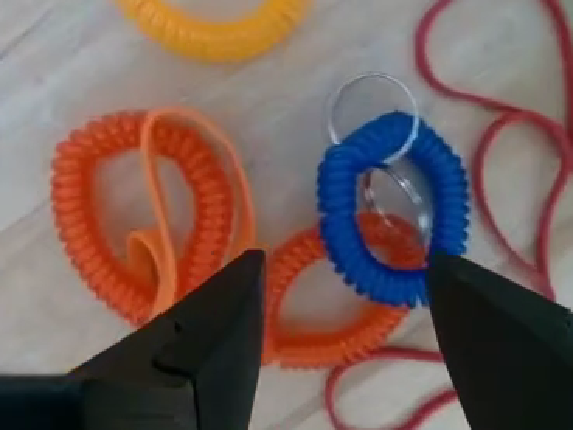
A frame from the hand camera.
To line up with the gripper, the orange coil located at [137, 284] must be moved to the right in this image.
the on-screen vertical direction for getting the orange coil located at [137, 284] to the yellow coil located at [213, 41] is up
Looking at the yellow coil located at [213, 41], you'd find the gripper off to the right in this shot.
